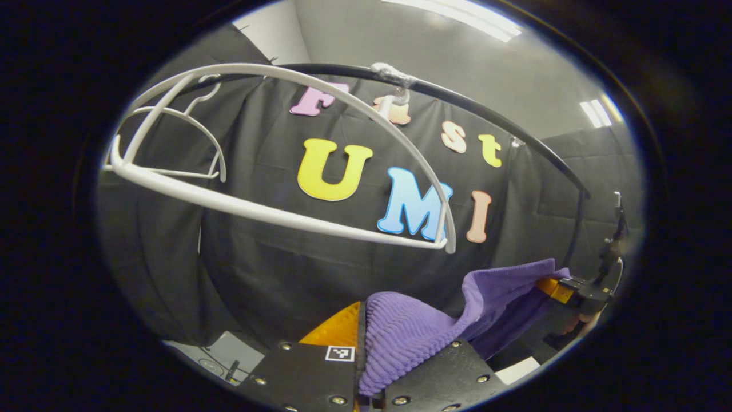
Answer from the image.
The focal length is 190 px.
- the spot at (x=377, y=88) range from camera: 86 cm
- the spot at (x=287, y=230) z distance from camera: 70 cm
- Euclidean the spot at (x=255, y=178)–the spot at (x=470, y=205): 105 cm
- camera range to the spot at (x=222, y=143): 72 cm
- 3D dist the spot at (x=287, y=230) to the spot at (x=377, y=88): 101 cm
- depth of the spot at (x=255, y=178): 75 cm
